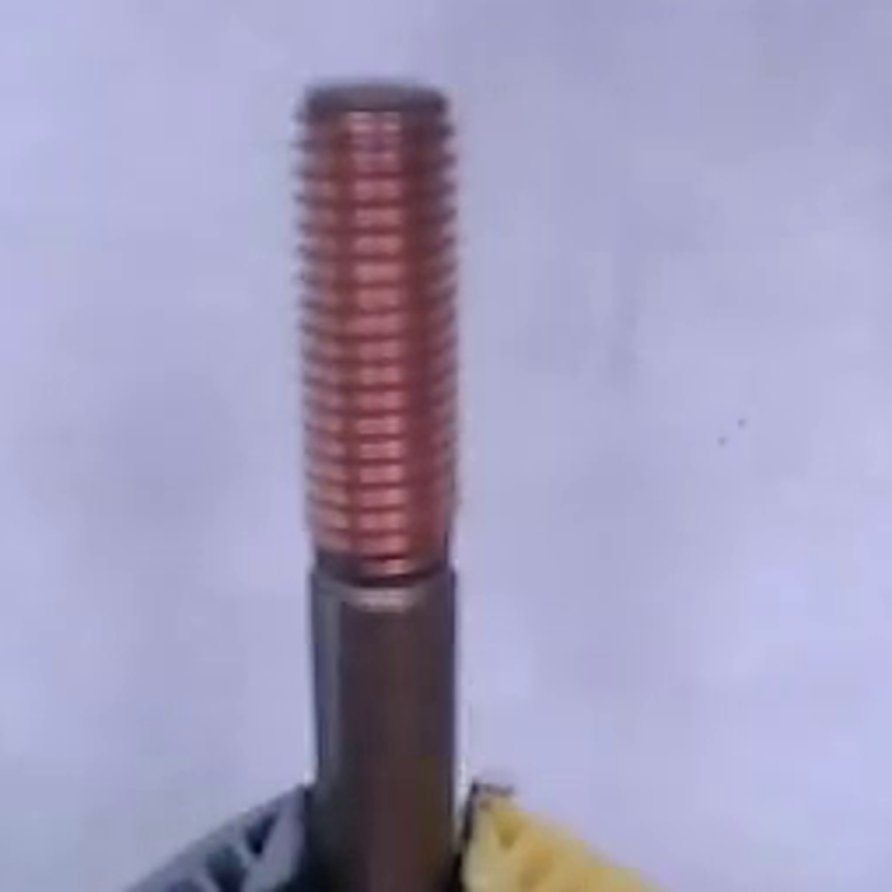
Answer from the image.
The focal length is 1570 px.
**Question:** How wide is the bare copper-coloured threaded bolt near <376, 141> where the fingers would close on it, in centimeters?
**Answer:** About 1.0cm.

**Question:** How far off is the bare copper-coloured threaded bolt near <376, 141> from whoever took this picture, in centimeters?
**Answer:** That's 10.4cm.

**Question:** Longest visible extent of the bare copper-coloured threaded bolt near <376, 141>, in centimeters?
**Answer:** I'd say 3.4cm.

